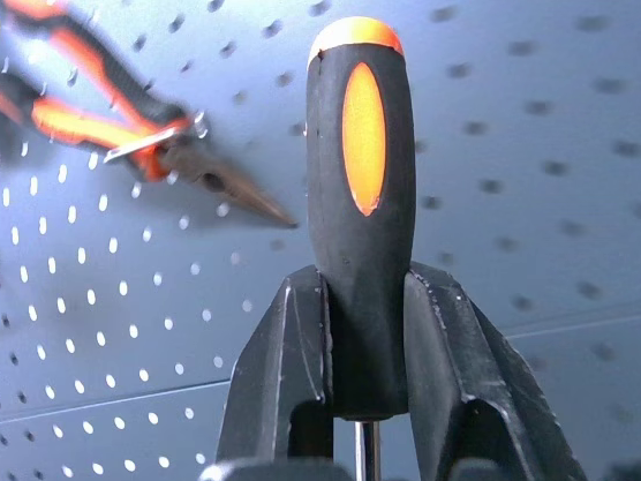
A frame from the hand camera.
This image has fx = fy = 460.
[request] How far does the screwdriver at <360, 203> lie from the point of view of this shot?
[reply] About 9 centimeters.
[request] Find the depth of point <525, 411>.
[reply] 6 centimeters from the camera.
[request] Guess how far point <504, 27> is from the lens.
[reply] 17 centimeters from the camera.
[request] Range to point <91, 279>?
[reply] It's roughly 24 centimeters from the lens.
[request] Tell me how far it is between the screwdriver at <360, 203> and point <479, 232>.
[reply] Approximately 11 centimeters.
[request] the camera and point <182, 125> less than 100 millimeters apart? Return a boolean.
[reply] False
